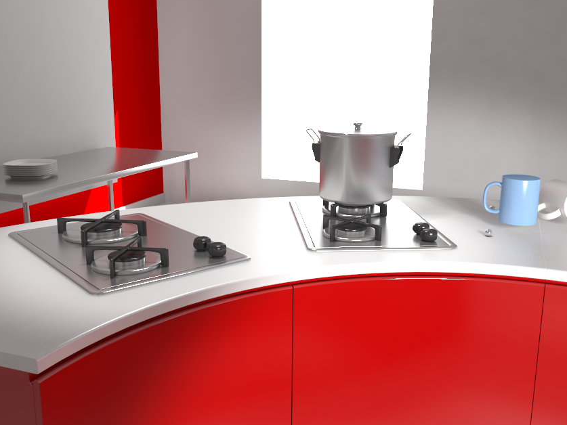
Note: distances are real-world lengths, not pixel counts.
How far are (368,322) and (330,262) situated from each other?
0.45 feet

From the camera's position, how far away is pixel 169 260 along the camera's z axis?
3.54 ft

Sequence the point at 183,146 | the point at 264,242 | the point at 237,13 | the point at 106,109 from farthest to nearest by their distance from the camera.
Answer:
the point at 183,146
the point at 237,13
the point at 106,109
the point at 264,242

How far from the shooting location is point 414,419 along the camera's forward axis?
1.17 m

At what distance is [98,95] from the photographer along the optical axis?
4.21 meters

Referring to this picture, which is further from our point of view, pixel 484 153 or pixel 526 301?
pixel 484 153

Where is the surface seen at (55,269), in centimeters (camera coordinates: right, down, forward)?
(-39, 10, 104)

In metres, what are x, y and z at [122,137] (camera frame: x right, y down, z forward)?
(-1.33, -0.62, 5.00)

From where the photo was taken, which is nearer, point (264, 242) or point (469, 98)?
point (264, 242)

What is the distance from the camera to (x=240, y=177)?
5.36 metres

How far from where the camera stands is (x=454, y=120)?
15.1 ft

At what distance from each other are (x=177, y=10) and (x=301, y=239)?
449 cm

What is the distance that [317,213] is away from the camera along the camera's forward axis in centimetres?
144

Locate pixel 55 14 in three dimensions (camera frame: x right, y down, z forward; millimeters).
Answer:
(-1418, -1232, 3755)

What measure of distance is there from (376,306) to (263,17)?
4.31 metres

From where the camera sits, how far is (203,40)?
17.1 feet

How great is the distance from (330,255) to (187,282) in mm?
289

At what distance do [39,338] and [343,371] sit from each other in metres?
0.56

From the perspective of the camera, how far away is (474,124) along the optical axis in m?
4.55

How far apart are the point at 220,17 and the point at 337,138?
408 centimetres

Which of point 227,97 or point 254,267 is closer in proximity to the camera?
point 254,267

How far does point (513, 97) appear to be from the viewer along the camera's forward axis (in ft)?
14.5

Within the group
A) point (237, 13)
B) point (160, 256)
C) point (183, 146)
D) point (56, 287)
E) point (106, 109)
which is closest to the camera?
point (56, 287)
